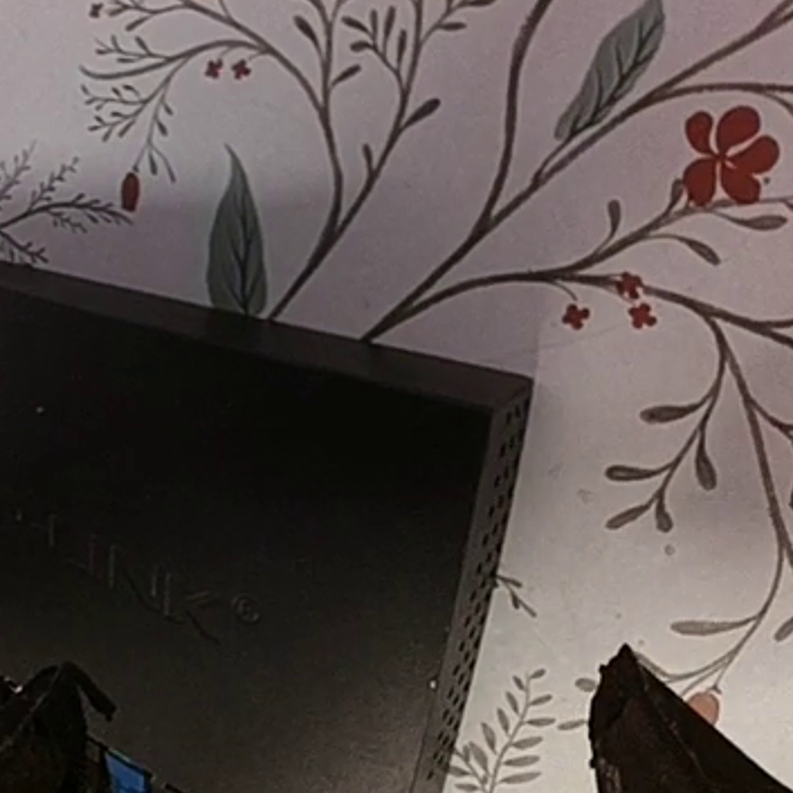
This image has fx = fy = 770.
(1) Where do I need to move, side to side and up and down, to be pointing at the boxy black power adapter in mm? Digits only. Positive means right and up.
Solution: -15, 6
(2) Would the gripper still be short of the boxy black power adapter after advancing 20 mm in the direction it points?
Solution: Yes
